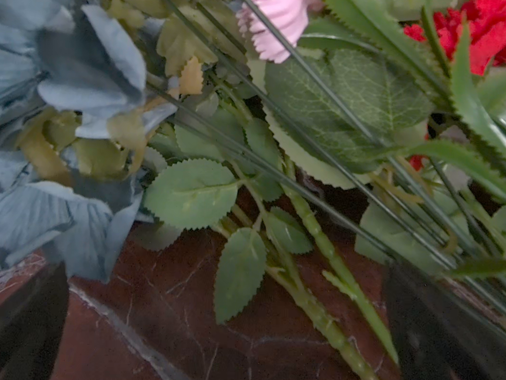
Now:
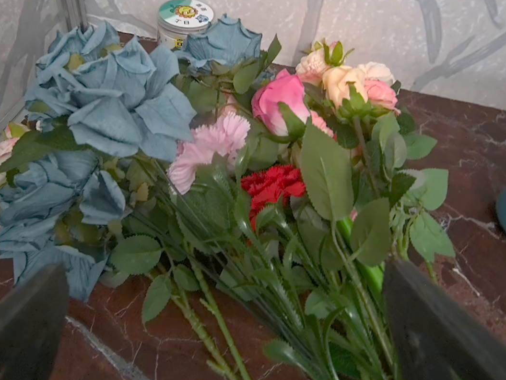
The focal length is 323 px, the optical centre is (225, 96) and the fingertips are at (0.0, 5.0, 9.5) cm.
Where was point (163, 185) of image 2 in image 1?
[235, 54]
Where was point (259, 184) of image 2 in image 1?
[464, 29]
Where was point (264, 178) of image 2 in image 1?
[470, 17]
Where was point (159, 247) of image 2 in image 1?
[234, 178]
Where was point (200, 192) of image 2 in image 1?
[318, 59]
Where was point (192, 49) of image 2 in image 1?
out of view
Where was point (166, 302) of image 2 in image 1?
[259, 281]
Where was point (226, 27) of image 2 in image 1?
out of view
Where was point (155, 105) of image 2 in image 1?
out of view
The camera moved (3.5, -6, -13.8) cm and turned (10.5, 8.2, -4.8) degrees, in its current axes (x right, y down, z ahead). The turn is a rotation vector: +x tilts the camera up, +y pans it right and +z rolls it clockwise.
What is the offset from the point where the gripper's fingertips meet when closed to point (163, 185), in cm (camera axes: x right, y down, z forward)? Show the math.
Same point in image 1: (235, 54)
Lens distortion: small, but non-square pixels can throw off triangulation
Depth ≈ 26.2 cm
Right of the camera ≈ -5.0 cm
Down from the camera ≈ 6.7 cm
From the fingertips = (right, down, depth) - fingertips = (-5.0, 6.7, 26.2) - (0.0, 5.0, 9.5) = (-5.0, 1.7, 16.7) cm
If I closed now, would that point be between the fingertips? no
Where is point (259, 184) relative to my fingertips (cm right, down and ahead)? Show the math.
Same point in image 1: (464, 29)
Lens distortion: small
Corrected for the turn = (464, 29) rotated by (-10.5, -8.2, 4.8) degrees = (398, 109)
Disparity in x = 398 - 259 = 139 px
Pixels from centre = 398 - 225 = 173 px
Depth = (focal length · move right - pixels from centre · move ahead) / disparity = (323 · 3.5 - 173 · (-13.8)) / 139 = (1130.5 - (-2387.4)) / 139 = 3517.9 / 139 = 25.3 cm
Right of the camera ≈ 2.7 cm
Down from the camera ≈ 6.5 cm
From the fingertips = (right, down, depth) - fingertips = (2.7, 6.5, 25.3) - (0.0, 5.0, 9.5) = (2.7, 1.5, 15.8) cm
If I closed now, would that point be between the fingertips? no
